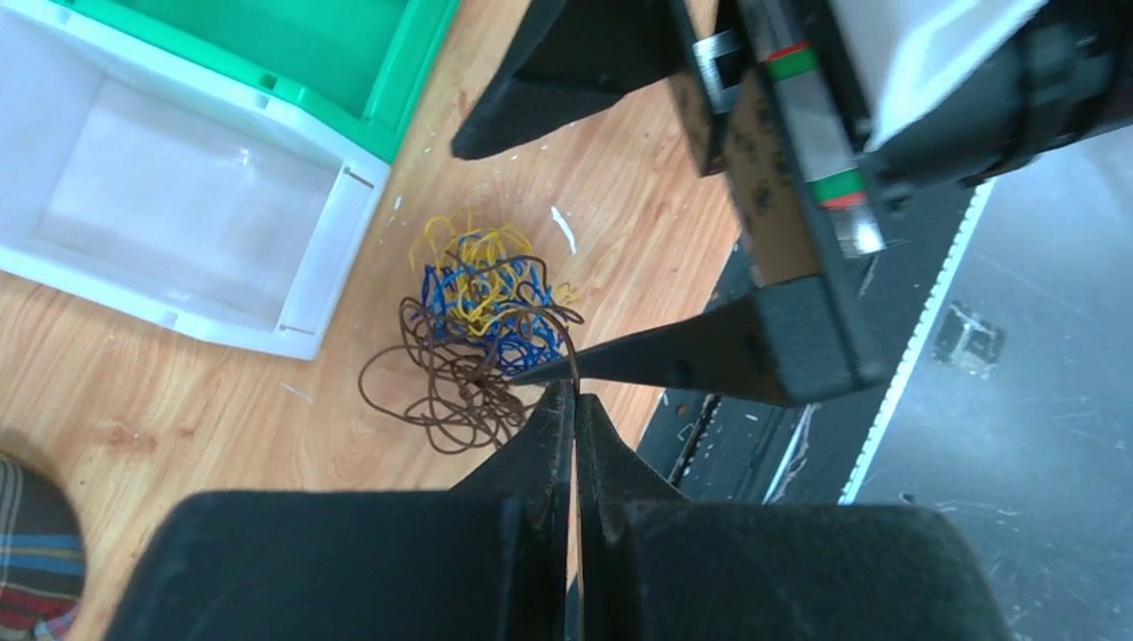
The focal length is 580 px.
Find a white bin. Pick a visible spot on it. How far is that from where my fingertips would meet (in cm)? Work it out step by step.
Where the fingertips would meet: pixel (573, 398), depth ≈ 14.9 cm
White bin: pixel (190, 196), depth ≈ 33.6 cm
Forward = object depth − fingertip depth = 33.6 − 14.9 = 18.7 cm
Right of the fingertips ≈ -22.7 cm
Down from the fingertips ≈ -9.5 cm
Straight-line distance = √(forward² + right² + down²) = √(18.7² + (-22.7)² + (-9.5)²) = 30.9 cm
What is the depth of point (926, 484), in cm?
43.1
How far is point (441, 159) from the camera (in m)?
0.365
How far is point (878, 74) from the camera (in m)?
0.091
